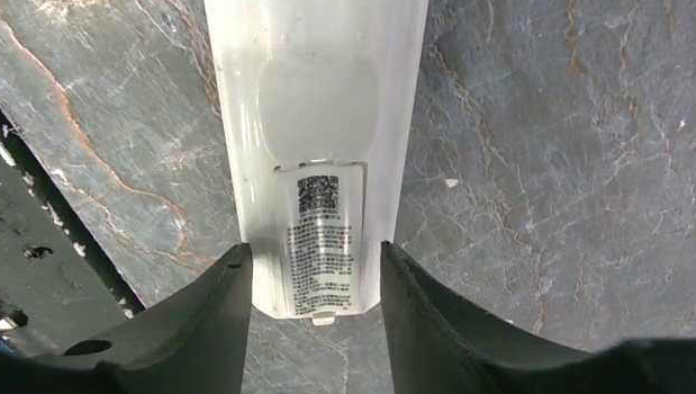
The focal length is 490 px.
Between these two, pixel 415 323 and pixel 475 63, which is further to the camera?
pixel 475 63

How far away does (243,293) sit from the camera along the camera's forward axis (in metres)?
0.126

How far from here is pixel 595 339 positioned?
0.249 metres

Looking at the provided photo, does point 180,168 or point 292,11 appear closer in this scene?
point 292,11

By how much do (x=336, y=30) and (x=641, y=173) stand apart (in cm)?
12.7

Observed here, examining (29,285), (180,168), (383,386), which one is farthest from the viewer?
(383,386)

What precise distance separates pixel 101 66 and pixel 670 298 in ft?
0.822

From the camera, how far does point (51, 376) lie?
41 mm

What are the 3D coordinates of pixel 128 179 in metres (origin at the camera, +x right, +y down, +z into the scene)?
(-0.069, -0.005, 0.148)

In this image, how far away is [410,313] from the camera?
0.099 meters

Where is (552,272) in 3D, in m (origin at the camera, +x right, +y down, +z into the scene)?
(0.085, 0.032, 0.206)

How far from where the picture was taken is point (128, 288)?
185 millimetres

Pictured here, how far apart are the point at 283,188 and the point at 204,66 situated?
0.039 metres

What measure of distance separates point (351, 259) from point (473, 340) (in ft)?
0.238

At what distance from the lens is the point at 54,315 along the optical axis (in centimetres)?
18.8

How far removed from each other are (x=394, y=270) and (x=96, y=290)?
0.408 feet

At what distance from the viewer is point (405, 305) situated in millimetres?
105

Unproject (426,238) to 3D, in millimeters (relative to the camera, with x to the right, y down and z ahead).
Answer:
(29, 15, 182)

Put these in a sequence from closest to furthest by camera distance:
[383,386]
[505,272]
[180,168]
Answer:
[180,168], [505,272], [383,386]

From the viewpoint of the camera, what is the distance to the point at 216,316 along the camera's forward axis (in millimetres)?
94

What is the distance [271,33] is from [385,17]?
0.081 feet

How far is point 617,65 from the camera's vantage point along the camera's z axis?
0.142 meters

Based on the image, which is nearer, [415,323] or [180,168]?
[415,323]
